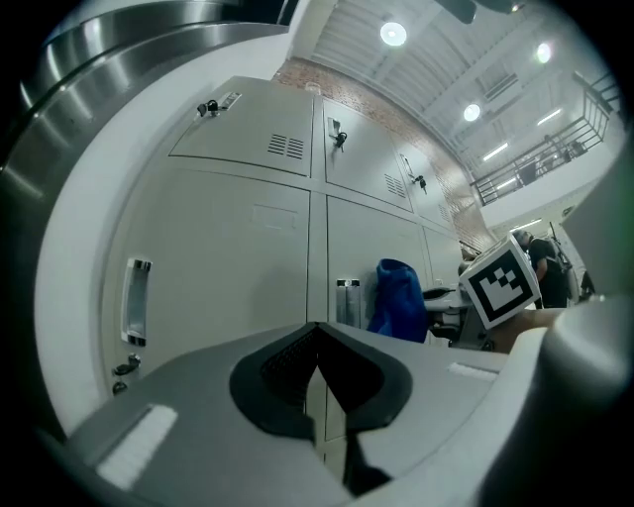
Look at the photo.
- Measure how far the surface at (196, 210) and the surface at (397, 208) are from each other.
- approx. 398 millimetres
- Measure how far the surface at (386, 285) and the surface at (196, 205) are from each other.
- approx. 294 millimetres
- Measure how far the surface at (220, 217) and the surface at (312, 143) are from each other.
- approx. 255 millimetres
